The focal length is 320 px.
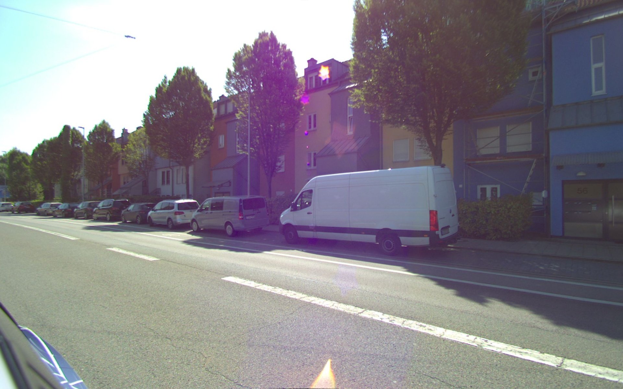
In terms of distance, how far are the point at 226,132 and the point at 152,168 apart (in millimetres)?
9313

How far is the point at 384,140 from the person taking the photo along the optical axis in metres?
19.1

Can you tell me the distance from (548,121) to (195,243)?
15586 millimetres

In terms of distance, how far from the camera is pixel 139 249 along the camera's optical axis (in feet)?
32.5

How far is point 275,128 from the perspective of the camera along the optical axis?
20.7 metres

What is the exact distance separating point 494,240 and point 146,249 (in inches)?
464

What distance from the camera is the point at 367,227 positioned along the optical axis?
34.3 feet

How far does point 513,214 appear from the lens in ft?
37.0

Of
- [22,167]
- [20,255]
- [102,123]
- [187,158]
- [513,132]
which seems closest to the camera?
[20,255]

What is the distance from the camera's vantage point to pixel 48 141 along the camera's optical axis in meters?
50.0

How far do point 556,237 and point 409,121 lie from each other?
684 cm

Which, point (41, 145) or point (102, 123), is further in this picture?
point (41, 145)

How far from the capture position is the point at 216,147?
30852 millimetres

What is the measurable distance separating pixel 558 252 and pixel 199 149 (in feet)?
80.7

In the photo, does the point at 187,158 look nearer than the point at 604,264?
No

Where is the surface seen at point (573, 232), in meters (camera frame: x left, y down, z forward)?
(-9.48, 1.36, 11.49)

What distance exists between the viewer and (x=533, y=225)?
38.3 feet

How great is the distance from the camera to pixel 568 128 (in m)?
11.6

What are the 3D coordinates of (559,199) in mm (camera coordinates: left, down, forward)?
(-9139, 212, 11690)

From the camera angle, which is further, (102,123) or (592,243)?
(102,123)

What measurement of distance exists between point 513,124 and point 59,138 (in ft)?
178

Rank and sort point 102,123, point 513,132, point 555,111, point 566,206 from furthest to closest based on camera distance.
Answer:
point 102,123, point 513,132, point 555,111, point 566,206

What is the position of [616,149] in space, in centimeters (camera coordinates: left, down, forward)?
(-1027, -140, 1072)
